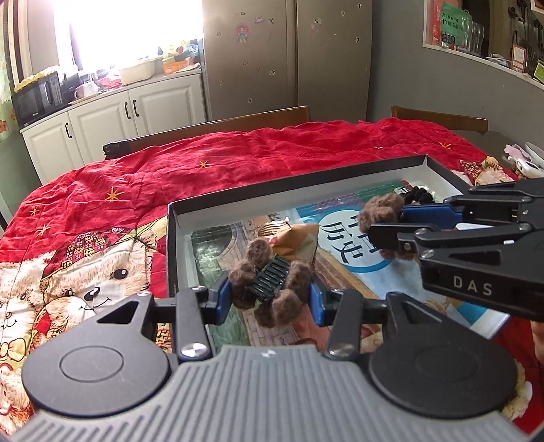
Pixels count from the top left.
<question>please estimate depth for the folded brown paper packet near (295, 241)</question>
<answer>around 17.3 centimeters</answer>
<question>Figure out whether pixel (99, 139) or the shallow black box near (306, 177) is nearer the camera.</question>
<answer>the shallow black box near (306, 177)</answer>
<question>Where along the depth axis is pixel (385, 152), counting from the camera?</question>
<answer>around 37.0 centimeters</answer>
